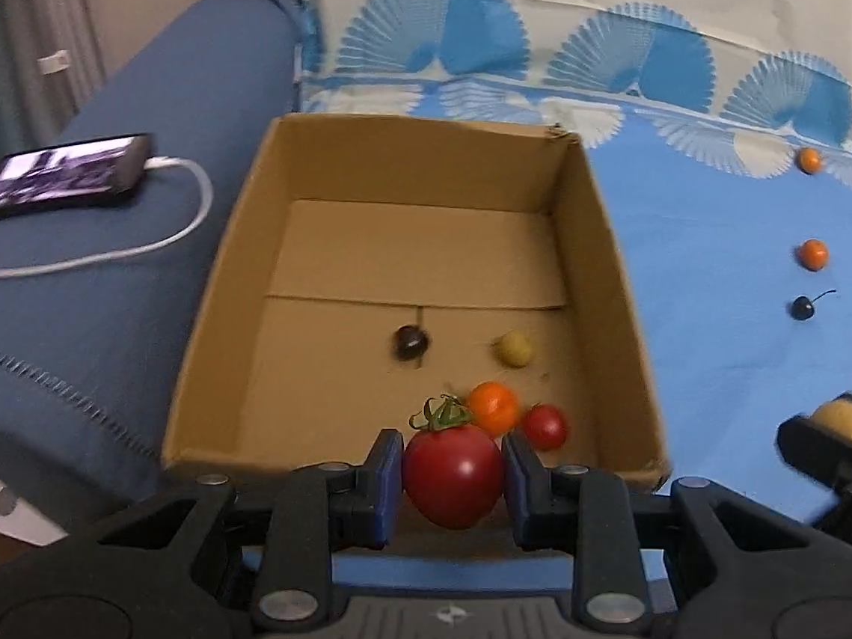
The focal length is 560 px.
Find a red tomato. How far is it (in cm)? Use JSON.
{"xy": [543, 425], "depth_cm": 38.4}
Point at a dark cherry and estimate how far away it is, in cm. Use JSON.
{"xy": [410, 340], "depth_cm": 43.6}
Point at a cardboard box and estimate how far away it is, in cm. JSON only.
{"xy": [364, 226], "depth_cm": 53.2}
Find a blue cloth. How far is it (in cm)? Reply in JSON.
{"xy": [52, 375], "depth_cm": 26.5}
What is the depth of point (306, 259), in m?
0.497
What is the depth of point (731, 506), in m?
0.087
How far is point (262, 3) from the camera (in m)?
0.636
